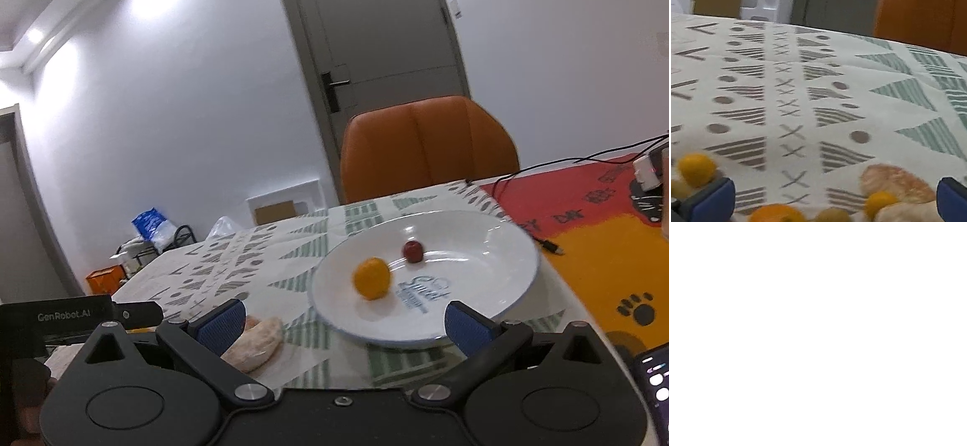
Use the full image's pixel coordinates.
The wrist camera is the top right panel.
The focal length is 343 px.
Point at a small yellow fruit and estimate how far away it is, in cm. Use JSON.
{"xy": [880, 202], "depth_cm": 23.0}
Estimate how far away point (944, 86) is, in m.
0.441
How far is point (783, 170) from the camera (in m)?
0.261
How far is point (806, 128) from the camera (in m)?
0.298
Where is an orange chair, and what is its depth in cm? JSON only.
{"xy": [955, 10], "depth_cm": 81.8}
